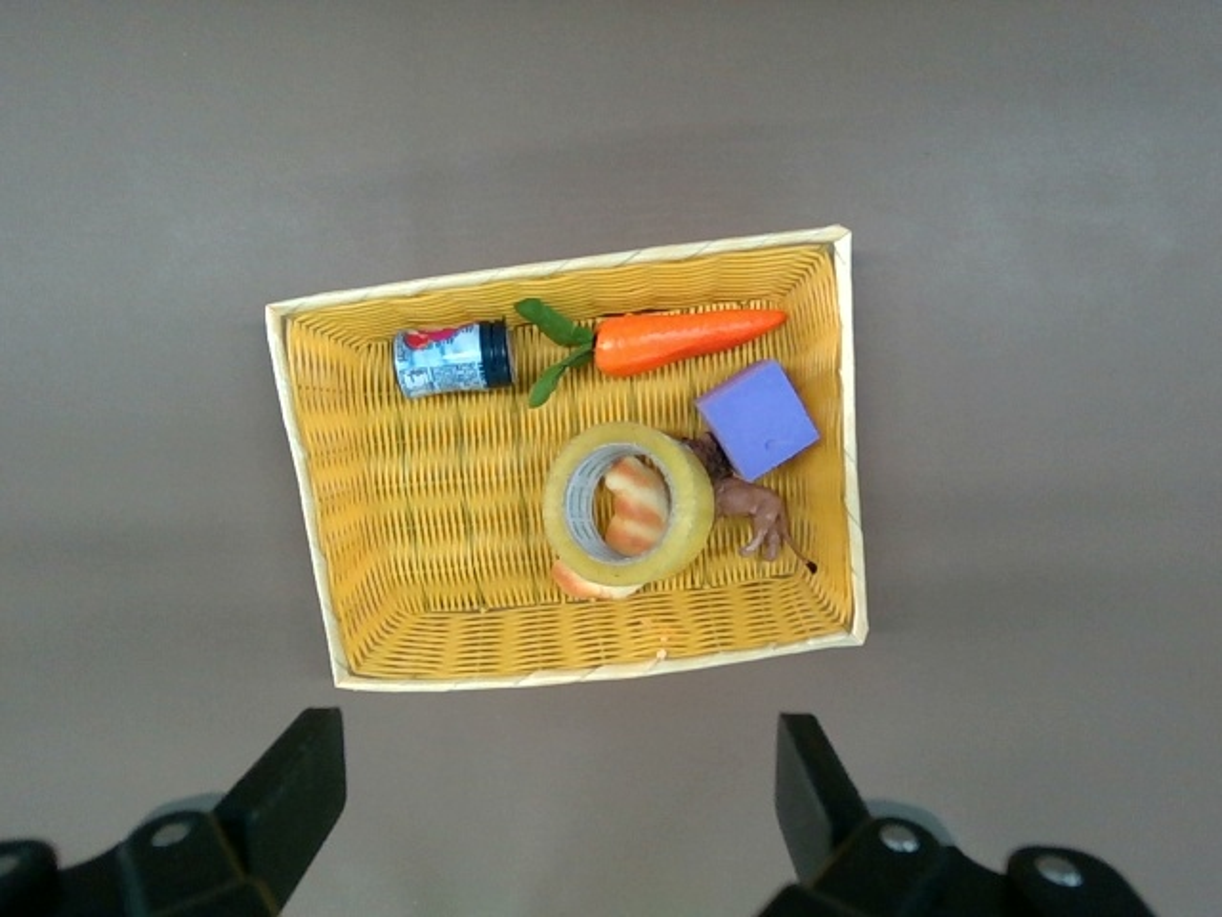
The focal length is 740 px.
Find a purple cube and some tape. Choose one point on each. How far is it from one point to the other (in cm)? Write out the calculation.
Purple cube: pixel (753, 411), depth ~ 50.2 cm
Tape: pixel (569, 526), depth ~ 51.1 cm
Offset in the image plane ~ 14.7 cm
Depth offset = 51.1 - 50.2 = 0.9 cm
Total distance = sqrt(offset in the image plane**2 + depth offset**2) = sqrt(14.7**2 + 0.9**2) = 14.7 cm
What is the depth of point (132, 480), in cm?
57.0
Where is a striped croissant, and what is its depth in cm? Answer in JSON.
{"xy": [642, 505], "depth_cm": 53.7}
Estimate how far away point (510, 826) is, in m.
0.618
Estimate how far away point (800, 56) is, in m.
0.520
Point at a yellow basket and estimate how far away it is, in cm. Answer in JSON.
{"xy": [422, 491], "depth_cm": 56.9}
